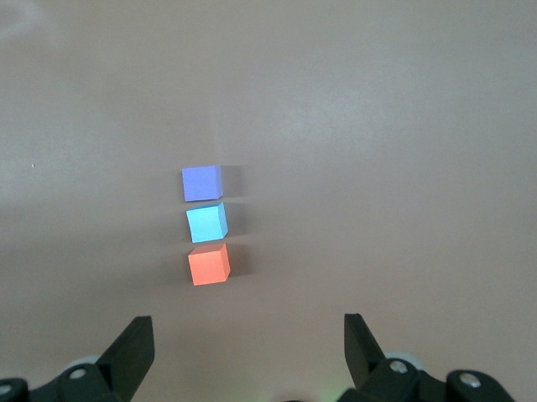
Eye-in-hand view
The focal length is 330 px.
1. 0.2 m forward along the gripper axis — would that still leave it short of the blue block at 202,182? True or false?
True
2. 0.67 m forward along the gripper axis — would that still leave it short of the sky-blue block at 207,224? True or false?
False
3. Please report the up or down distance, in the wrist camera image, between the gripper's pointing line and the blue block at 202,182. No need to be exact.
Up 0.05 m
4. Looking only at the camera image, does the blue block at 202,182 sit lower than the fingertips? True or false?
False
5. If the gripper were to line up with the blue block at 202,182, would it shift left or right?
Left
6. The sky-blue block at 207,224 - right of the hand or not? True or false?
False
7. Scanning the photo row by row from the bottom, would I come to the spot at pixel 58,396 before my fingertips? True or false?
True
